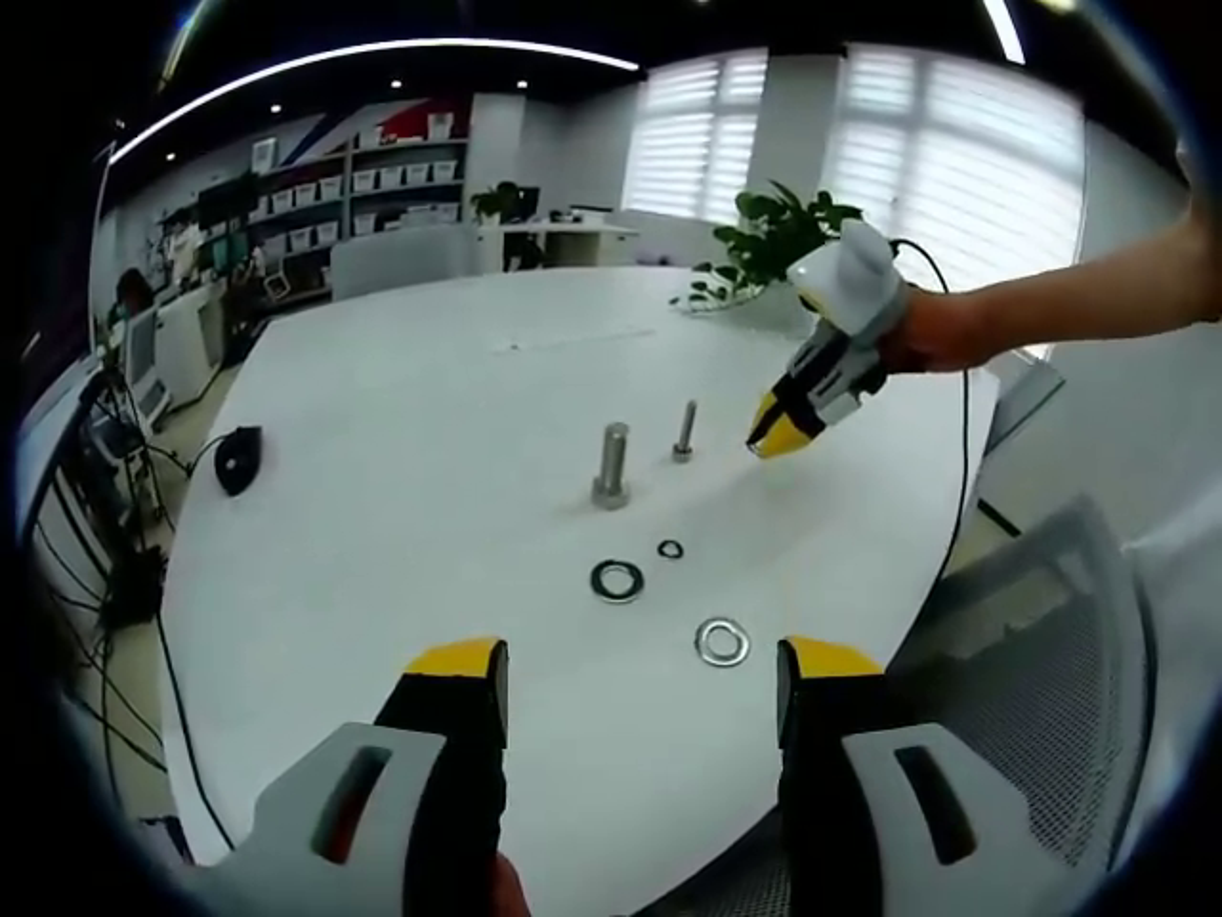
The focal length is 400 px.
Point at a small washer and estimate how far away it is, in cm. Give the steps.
Pixel: (604, 568)
Edge pixels: (590, 581), (644, 581)
Size in the image = 644 - 590 = 54 px
Physical size ~ 3.6 cm
Depth = focal length * physical size / size in the image = 400 * 3.6 / 54 = 26.7 cm
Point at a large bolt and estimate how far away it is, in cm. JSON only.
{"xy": [608, 495], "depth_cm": 32.1}
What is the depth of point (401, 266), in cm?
85.6
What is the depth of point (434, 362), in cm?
51.1
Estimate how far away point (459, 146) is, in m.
2.973
